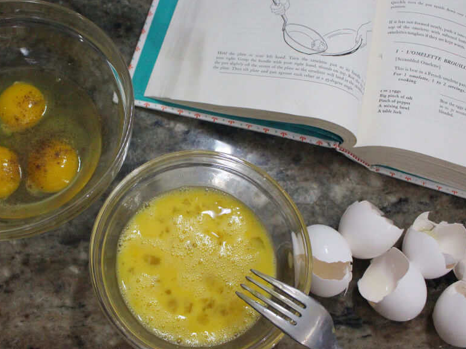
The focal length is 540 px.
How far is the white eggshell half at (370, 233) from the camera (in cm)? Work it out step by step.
Edges: (344, 211), (389, 249)
True size ≈ 4.6 cm
Size in pixels = √((389 - 344)² + (249 - 211)²) = 59 px
Depth = focal length × true size / size in pixels = 540 × 4.6 / 59 = 42.1 cm
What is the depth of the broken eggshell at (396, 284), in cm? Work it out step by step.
Edges: (370, 261), (420, 313)
True size ≈ 5.6 cm
Size in pixels = √((420 - 370)² + (313 - 261)²) = 72 px
Depth = focal length × true size / size in pixels = 540 × 5.6 / 72 = 42.0 cm
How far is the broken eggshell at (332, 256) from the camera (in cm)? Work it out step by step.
Edges: (325, 225), (329, 297)
True size ≈ 5.5 cm
Size in pixels = √((329 - 325)² + (297 - 225)²) = 72 px
Depth = focal length × true size / size in pixels = 540 × 5.5 / 72 = 41.2 cm
